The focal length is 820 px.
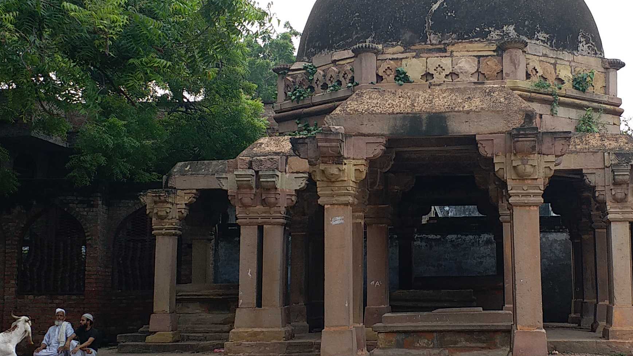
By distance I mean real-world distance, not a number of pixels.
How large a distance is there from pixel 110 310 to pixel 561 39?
11.6m

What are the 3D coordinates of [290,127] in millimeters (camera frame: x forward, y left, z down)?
(15726, 482, -965)

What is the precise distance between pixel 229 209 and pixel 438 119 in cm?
1204

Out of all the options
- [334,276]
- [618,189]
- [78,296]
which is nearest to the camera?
[334,276]

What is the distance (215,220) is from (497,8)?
26.0ft

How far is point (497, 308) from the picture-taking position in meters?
17.5

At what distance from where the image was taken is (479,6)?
46.6 ft

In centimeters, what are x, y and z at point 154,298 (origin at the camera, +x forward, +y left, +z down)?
(1573, 299, 225)

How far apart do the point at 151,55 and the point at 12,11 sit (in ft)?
6.16

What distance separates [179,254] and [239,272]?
123 inches

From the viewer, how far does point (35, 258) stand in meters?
19.4

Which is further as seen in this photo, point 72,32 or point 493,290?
point 493,290

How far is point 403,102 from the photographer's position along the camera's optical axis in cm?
973

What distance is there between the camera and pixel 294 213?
15840 mm

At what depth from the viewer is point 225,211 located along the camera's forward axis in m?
21.0

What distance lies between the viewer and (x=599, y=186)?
13.0 meters

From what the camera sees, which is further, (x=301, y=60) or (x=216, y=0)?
(x=301, y=60)

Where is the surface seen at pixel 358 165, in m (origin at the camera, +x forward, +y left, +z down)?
(9.69, -0.51, -0.15)

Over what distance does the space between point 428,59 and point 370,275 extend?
3780mm

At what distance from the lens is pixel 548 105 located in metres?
13.7

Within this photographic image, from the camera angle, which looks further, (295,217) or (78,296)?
(78,296)

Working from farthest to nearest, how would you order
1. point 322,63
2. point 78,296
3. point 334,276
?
1. point 78,296
2. point 322,63
3. point 334,276

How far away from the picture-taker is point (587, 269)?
15.8 meters
